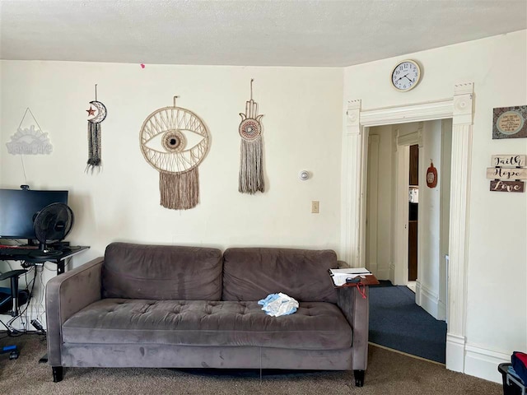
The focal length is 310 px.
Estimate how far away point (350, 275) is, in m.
2.217
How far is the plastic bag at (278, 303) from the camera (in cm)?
223.4
